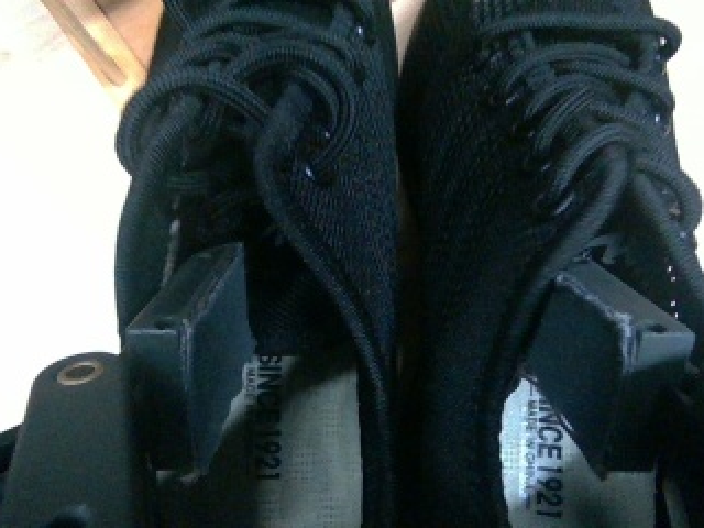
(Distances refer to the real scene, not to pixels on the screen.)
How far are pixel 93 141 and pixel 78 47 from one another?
0.156 feet

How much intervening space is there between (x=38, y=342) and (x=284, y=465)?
12.6 cm

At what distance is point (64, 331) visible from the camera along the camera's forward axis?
0.641 ft

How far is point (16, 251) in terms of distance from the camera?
203 mm

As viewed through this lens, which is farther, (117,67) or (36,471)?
(117,67)

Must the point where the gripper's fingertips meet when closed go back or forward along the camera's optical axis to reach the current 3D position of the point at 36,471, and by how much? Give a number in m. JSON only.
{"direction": "back", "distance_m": 0.060}

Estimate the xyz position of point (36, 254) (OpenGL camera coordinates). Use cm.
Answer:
(-13.8, 0.4, -20.3)

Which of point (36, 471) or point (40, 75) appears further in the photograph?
point (40, 75)

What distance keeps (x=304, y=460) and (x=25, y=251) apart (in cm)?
15.6

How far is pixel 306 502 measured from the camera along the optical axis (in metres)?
0.146

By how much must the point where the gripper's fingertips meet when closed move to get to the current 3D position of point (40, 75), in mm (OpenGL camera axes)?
(-156, 96, -108)

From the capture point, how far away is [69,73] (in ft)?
0.722

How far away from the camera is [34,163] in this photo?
0.212 m

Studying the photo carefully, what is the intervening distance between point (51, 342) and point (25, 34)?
151mm

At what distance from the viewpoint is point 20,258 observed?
202 millimetres

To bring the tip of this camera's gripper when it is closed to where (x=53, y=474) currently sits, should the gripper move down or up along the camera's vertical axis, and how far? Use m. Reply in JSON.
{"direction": "down", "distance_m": 0.017}

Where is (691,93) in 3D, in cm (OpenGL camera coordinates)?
(15.1, 7.6, -21.4)

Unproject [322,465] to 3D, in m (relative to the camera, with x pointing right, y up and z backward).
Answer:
(-0.009, -0.061, -0.145)

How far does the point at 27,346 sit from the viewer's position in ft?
0.637

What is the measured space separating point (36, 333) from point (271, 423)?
0.398 ft

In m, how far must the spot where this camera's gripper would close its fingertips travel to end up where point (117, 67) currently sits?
0.174

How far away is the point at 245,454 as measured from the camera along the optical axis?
14.2 centimetres

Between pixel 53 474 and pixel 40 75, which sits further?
pixel 40 75

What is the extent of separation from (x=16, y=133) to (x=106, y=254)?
7.6cm

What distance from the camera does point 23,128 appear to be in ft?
0.706
